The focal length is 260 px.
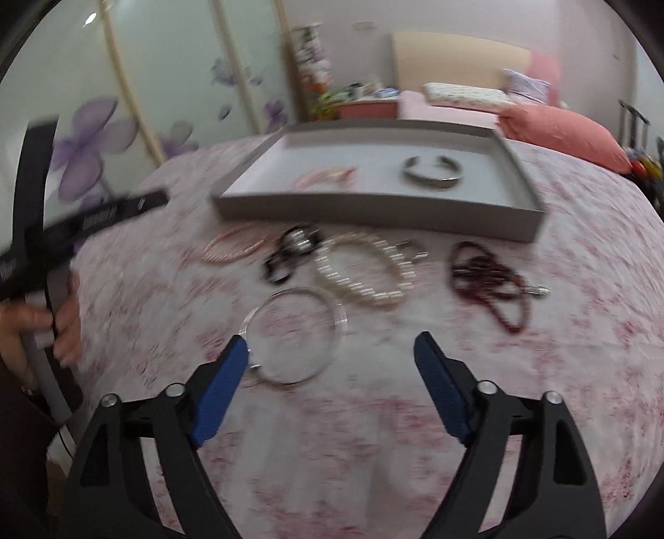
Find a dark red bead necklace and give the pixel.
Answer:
(490, 282)

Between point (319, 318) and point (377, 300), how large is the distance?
1.56 inches

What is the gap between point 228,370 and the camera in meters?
0.087

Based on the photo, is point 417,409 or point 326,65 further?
point 326,65

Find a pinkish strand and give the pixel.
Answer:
[233, 249]

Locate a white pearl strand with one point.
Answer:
[361,270]

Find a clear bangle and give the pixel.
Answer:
(297, 334)

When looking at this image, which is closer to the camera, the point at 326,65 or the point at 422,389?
the point at 422,389

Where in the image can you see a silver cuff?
[434, 172]

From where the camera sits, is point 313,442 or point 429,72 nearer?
point 313,442

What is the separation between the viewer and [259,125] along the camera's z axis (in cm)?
146.5

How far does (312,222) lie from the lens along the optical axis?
233 millimetres

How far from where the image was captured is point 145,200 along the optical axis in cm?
16.2

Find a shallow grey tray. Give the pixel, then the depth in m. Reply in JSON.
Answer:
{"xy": [374, 214], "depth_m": 0.205}

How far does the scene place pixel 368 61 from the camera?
1591 mm

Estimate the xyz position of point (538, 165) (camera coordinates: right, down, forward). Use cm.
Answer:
(29.9, -15.0, 25.7)

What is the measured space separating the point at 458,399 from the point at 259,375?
4.68 inches

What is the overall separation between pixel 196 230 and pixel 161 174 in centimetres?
37.0

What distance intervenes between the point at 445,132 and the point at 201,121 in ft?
4.078

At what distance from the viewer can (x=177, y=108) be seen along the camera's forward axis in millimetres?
858

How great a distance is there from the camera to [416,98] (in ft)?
4.912

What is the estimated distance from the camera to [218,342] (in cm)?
16.6

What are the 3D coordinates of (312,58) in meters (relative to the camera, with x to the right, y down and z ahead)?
(-0.153, -1.664, 1.513)
